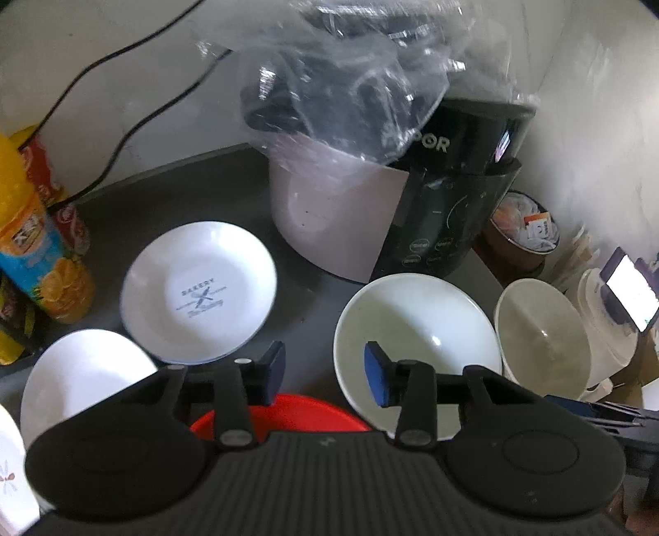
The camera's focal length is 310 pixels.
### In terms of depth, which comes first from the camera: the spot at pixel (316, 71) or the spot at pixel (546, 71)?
The spot at pixel (316, 71) is in front.

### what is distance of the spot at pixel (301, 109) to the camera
It's about 18.2 cm away.

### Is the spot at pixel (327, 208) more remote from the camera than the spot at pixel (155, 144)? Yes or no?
no

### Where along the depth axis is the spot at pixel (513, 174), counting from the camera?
It's about 22.3 cm away.

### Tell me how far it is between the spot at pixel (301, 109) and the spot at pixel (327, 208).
~9.8 cm

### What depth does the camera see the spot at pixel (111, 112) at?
It's about 27.2 cm away.

